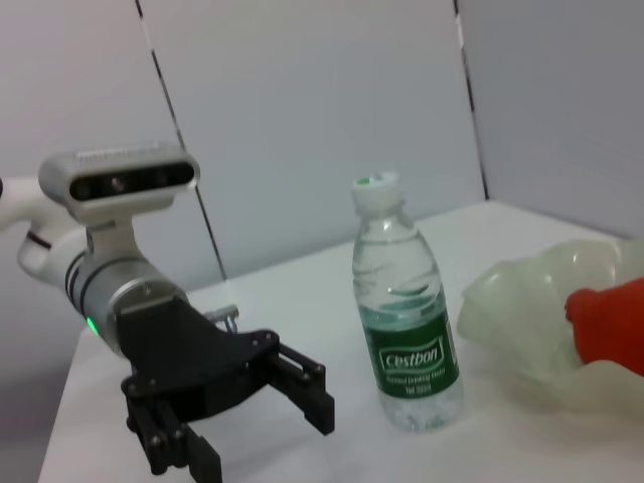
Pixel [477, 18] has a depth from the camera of 79.5 centimetres.
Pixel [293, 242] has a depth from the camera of 88.6 centimetres.
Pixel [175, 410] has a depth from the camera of 31.4 centimetres.
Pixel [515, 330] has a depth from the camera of 49.2 centimetres.
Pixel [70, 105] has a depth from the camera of 77.7 centimetres.
